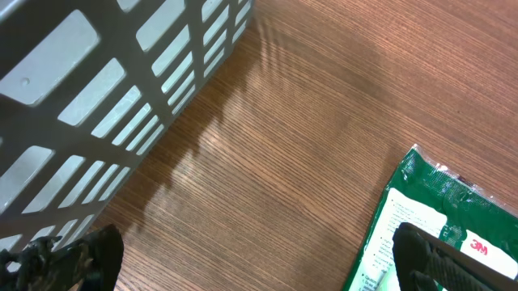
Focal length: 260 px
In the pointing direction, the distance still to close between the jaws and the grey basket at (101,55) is 0.021 m.
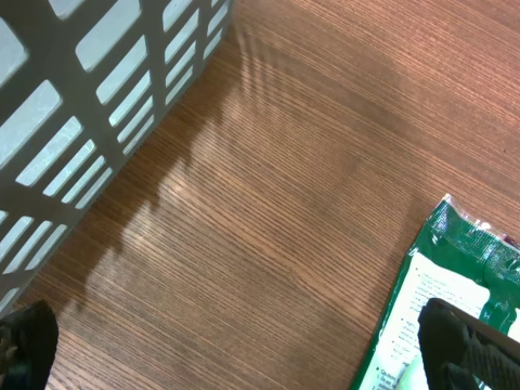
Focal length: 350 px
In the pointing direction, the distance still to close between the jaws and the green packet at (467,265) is 0.118 m.
